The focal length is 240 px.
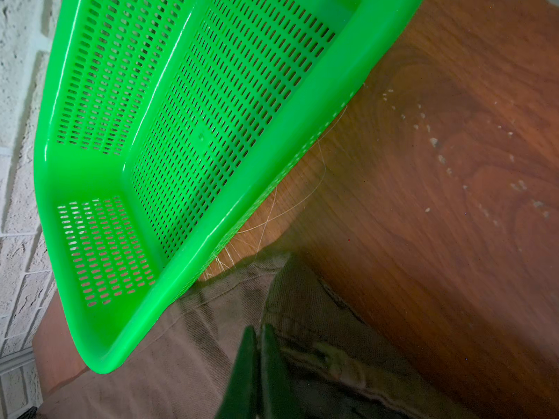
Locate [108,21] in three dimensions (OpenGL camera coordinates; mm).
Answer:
(-154, 157, -198)

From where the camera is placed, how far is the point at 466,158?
14.1 centimetres

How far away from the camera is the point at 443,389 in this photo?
0.499 ft

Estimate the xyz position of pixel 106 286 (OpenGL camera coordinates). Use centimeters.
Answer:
(-18.7, -7.8, -24.1)

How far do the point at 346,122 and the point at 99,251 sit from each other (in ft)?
0.950

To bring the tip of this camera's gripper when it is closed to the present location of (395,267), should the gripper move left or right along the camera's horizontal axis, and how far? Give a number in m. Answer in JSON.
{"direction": "right", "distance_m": 0.082}

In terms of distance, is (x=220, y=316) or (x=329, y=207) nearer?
(x=329, y=207)

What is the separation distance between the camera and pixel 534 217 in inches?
5.07

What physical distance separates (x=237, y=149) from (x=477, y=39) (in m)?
0.171

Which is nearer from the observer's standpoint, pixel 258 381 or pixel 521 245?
pixel 258 381

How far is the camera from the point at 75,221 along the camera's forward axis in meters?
0.261

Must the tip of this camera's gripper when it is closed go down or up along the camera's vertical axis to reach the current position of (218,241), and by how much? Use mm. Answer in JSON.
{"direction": "up", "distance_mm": 34}

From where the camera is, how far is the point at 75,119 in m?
0.237

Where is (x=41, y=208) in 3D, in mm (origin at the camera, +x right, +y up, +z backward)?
(-273, 1, -250)

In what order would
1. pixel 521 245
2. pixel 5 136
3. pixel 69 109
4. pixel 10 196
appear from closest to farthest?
1. pixel 521 245
2. pixel 69 109
3. pixel 5 136
4. pixel 10 196

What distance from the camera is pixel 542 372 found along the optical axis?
130mm

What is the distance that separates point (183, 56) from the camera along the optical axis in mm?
244

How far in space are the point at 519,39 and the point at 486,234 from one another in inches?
3.71

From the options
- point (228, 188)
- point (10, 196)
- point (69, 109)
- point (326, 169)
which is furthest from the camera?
point (10, 196)

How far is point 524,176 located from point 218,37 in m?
0.245

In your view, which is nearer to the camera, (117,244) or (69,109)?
(69,109)

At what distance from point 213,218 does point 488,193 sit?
149 mm

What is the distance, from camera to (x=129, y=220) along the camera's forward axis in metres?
0.300

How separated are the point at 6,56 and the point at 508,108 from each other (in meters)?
0.406

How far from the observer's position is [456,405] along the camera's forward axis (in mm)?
146

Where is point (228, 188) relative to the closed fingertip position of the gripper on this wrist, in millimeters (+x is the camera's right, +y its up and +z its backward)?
(-18, 59, -14)

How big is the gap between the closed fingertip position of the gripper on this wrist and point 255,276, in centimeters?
12.5
